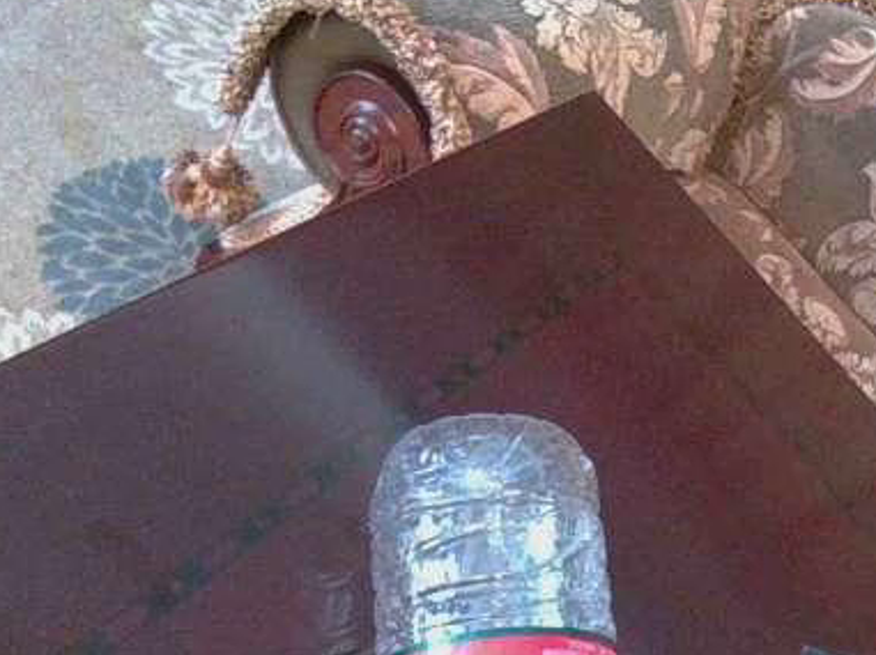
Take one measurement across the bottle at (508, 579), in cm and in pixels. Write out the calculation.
True size ~ 5.8 cm
Edges: (374, 587), (606, 574)
Size in the image = sqrt((606 - 374)**2 + (587 - 574)**2) = 232 px
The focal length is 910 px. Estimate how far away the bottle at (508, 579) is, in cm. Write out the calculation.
Depth = focal length * true size / size in the image = 910 * 5.8 / 232 = 22.8 cm
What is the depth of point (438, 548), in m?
0.217
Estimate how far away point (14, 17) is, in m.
1.284
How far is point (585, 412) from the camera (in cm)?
34.2
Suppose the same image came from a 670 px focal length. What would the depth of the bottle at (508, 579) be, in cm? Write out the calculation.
Depth = focal length * true size / size in the image = 670 * 5.8 / 232 = 16.8 cm
